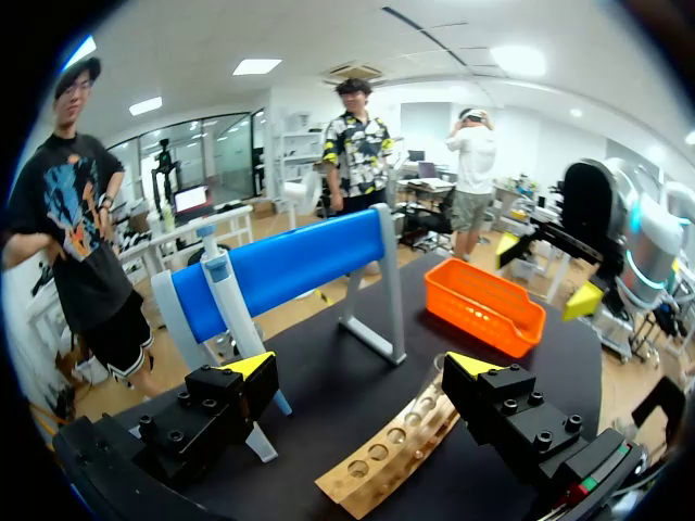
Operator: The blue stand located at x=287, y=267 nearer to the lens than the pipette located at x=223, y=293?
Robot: Nope
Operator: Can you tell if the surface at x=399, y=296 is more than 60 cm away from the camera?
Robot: Nope
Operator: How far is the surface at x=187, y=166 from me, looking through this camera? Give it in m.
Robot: Around 3.770 m
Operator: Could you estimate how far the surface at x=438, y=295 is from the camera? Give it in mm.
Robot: Around 486 mm
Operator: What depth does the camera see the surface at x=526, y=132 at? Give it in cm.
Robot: Around 308.3 cm
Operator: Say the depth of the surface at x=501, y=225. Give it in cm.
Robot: Around 322.2 cm
